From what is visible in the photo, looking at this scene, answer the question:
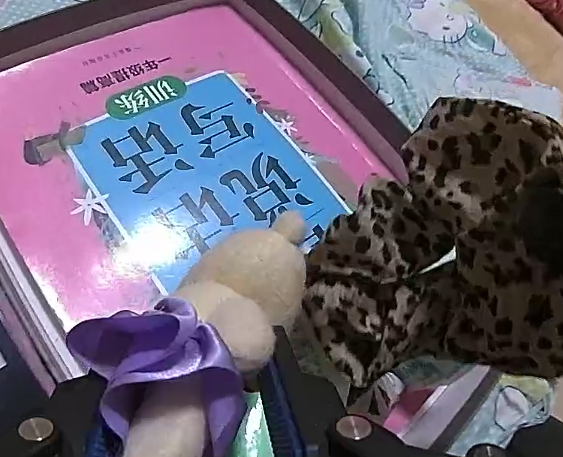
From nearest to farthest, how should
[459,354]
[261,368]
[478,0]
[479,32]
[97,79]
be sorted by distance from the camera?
[261,368] → [459,354] → [97,79] → [479,32] → [478,0]

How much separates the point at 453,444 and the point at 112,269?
0.608 feet

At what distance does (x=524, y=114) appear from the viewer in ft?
0.358

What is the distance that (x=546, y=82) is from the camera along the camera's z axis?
0.435 m

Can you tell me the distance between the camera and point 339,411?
0.289ft

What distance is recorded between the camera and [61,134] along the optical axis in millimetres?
217

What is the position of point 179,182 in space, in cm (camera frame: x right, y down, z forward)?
(-5.2, -2.3, 22.9)

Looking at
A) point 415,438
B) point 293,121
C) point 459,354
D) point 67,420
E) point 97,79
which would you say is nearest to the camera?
point 67,420

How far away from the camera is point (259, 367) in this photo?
105mm

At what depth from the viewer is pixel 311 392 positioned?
93 millimetres

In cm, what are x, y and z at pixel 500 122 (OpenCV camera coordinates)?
(6.0, -2.8, 11.3)

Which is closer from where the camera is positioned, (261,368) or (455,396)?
(261,368)

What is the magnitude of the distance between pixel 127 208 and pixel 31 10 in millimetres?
183

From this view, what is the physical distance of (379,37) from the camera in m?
0.352

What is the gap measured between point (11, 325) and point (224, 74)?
8.06 inches

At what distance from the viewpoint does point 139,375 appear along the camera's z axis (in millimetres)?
87

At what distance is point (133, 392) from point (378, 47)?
0.332 m

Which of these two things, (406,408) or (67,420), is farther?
(406,408)

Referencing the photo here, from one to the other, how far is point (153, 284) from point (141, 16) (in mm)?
182

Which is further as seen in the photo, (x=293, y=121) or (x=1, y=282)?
(x=293, y=121)

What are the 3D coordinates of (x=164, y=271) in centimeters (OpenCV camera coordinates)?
(-5.3, 2.0, 20.5)

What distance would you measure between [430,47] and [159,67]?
9.70 inches

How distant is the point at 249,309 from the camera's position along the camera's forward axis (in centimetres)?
11.5
